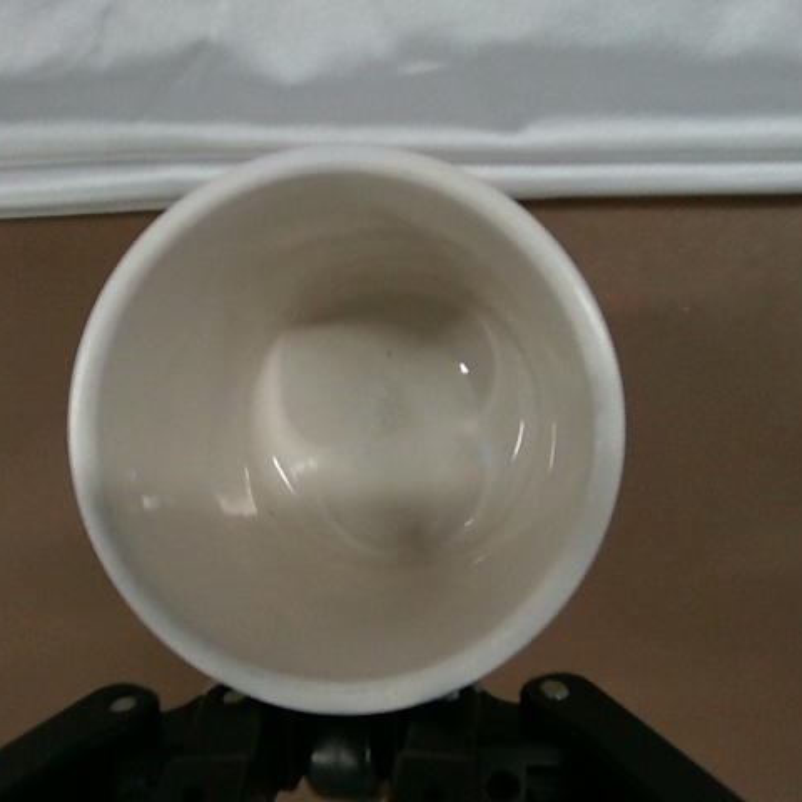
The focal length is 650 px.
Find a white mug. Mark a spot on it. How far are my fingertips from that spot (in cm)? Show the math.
Where the fingertips would meet: pixel (345, 639), depth ≈ 16.4 cm
White mug: pixel (345, 405), depth ≈ 17.3 cm
Forward = object depth - fingertip depth = 17.3 - 16.4 = 0.9 cm
Right of the fingertips ≈ -0.1 cm
Down from the fingertips ≈ -5.9 cm
Distance = √(forward² + right² + down²) = √(0.9² + (-0.1)² + (-5.9)²) = 6.0 cm
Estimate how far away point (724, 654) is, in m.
0.230
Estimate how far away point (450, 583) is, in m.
0.142
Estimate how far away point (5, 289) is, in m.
0.277
